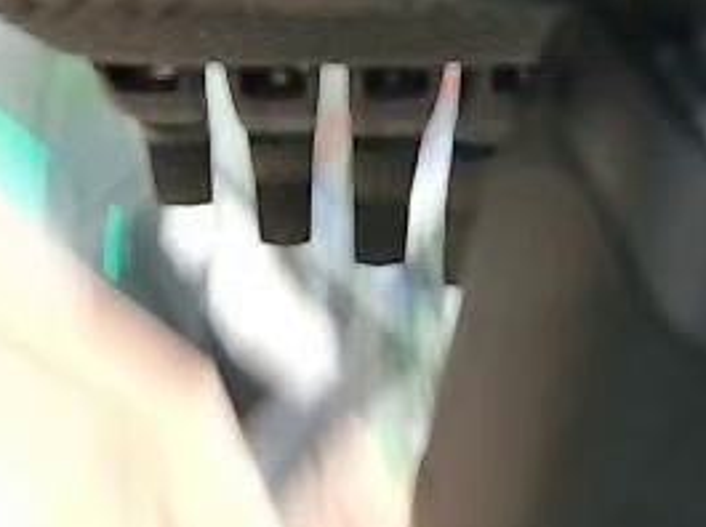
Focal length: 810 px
What depth would a depth sensor at the camera report for pixel <590, 30> in mm? Answer in JSON. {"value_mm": 63}
How far back from the lens is pixel <592, 54> in mm? Answer in JSON. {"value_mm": 63}
Is pixel <520, 421> less than 29 millimetres from the camera? Answer in JSON. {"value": false}
Length of the straight line joining pixel <550, 214> and pixel <520, 421> in mm? Answer in JSON. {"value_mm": 19}
What is the distance between the camera and pixel <696, 46> in mm? Answer in JSON. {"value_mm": 61}
Would pixel <696, 445> be more than 39 millimetres from the camera in this shot? Answer in JSON. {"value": true}
